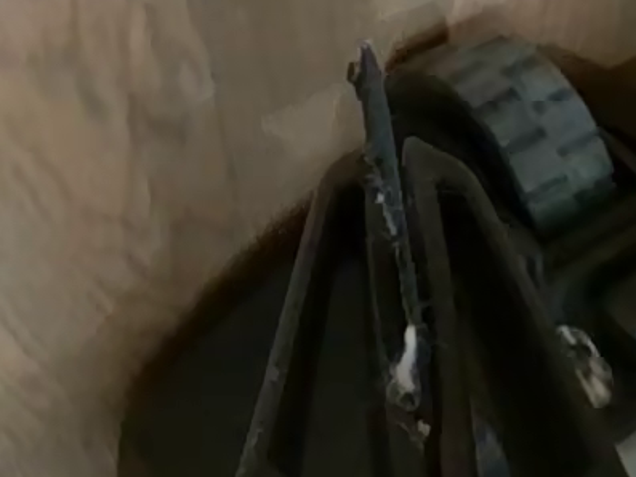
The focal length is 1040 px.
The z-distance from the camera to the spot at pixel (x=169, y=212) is 55.1 centimeters.
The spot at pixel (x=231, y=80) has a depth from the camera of 50.9 centimeters.
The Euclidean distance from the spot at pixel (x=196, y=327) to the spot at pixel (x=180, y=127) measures 16.9 centimeters.
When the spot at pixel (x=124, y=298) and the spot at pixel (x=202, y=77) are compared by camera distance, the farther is the spot at pixel (x=124, y=298).
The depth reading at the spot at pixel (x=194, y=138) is 52.3 centimeters.
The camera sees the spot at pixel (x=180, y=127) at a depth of 51.1 centimeters.
